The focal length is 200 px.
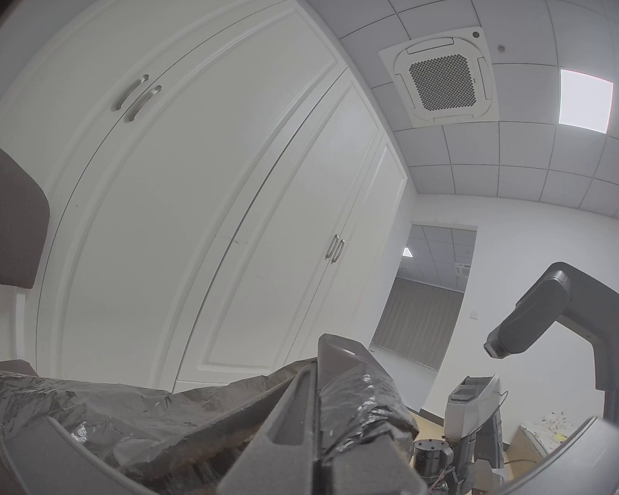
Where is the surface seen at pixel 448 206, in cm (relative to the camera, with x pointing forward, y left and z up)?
(237.6, -191.2, 61.3)

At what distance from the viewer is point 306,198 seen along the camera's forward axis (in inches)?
27.08

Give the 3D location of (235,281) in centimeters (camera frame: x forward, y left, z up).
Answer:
(55.2, 21.4, -9.5)

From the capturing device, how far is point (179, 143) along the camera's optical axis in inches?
15.75

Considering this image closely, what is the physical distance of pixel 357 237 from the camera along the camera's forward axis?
922 millimetres

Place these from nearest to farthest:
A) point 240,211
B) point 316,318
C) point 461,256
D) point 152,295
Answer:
point 152,295
point 240,211
point 316,318
point 461,256

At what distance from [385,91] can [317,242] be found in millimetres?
1957

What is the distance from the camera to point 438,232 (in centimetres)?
328.0

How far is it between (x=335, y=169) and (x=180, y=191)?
1.841ft

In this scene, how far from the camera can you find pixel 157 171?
0.379 metres

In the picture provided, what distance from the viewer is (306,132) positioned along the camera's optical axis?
64.1 cm

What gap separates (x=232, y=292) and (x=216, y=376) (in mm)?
288

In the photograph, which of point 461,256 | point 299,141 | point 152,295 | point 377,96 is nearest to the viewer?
point 152,295

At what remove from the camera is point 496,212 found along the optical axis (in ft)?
6.130

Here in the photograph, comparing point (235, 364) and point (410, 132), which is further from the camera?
point (410, 132)

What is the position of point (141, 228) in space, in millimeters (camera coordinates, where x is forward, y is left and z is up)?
(373, 379, 50)

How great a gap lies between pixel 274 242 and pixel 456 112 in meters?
2.098

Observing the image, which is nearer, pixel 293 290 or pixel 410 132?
pixel 293 290

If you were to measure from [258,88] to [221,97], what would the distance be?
0.411 ft

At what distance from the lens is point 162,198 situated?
15.62 inches

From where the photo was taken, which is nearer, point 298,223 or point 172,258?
point 172,258

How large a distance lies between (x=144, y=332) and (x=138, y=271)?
156 millimetres

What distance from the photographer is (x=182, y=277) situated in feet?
1.473
